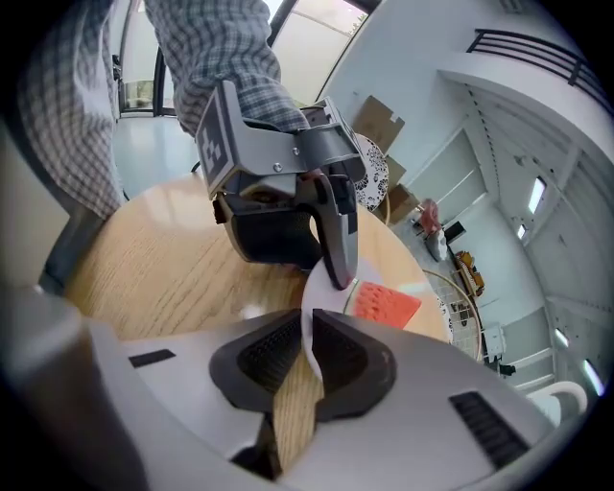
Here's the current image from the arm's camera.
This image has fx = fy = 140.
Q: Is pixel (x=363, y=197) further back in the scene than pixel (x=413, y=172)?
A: No.
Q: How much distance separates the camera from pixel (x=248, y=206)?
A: 11.7 cm.
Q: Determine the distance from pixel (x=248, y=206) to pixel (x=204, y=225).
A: 6.6 cm.
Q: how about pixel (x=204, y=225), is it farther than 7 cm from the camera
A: Yes.
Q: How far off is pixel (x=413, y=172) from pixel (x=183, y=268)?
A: 339.0 cm.
